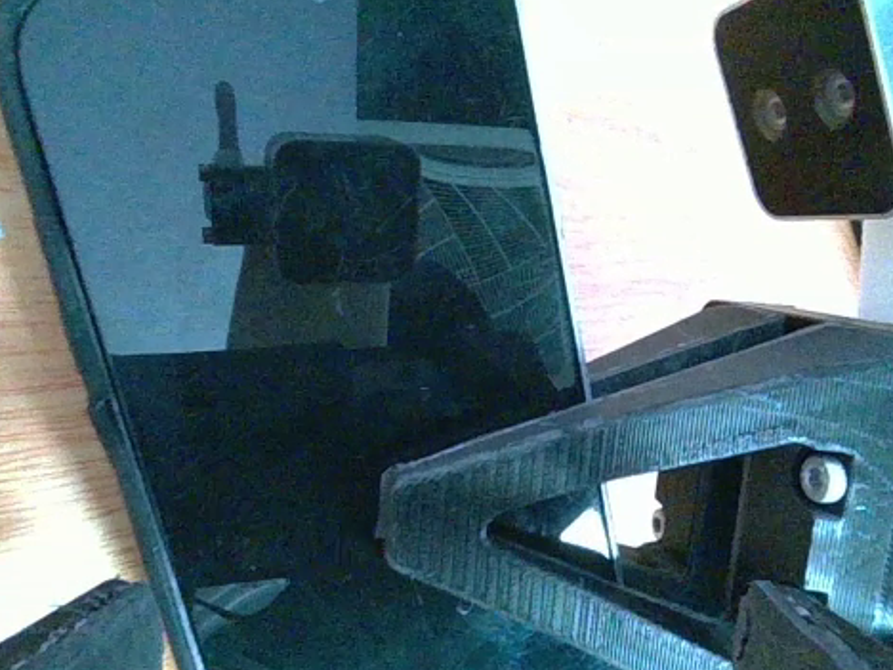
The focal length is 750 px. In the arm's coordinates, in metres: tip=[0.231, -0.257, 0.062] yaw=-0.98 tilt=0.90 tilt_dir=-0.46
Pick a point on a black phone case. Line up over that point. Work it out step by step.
Black phone case: at (10, 12)
Spot straight below the gripper: (305, 570)
Error right in the image ≈ -0.036 m
Error up in the image ≈ 0.079 m
Image right, in the arm's axes = (cos(yaw), sin(yaw)) = (cos(-0.98), sin(-0.98)) = (0.557, -0.830)
Image up, in the arm's axes = (-sin(yaw), cos(yaw)) = (0.830, 0.557)
Move = error right * image right + error up * image up = -0.036 * (0.557, -0.830) + 0.079 * (0.830, 0.557) = (0.046, 0.074) m
New position = tip + move = (0.231, -0.257) + (0.046, 0.074) = (0.277, -0.183) m
Distance to move = sqrt(0.046^2 + 0.074^2) = 0.087 m
Already lined up (within 0.02 m)? 0.087 >= 0.02, so no
